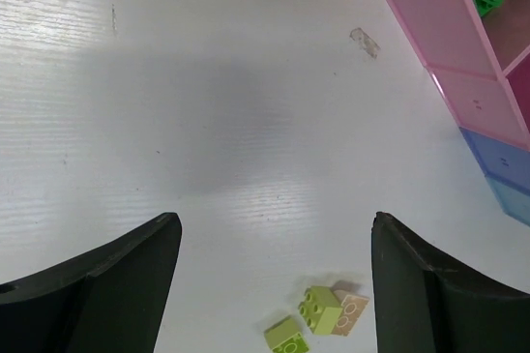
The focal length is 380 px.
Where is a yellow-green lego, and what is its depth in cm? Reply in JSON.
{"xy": [321, 308], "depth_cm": 33.8}
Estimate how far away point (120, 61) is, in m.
0.230
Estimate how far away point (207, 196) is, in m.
0.286
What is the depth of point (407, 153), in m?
0.341
